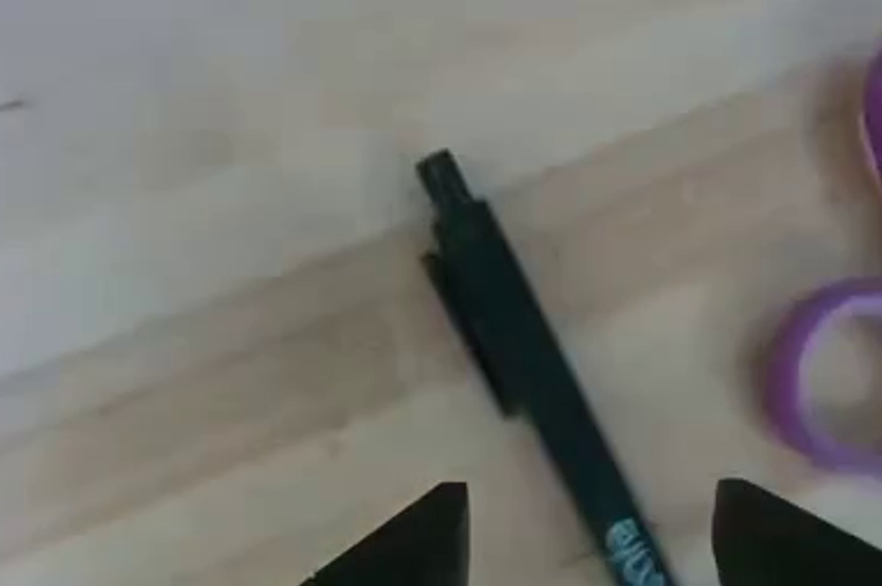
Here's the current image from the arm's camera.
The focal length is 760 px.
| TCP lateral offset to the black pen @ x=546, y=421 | left 9 mm |
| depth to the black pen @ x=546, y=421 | 127 mm |
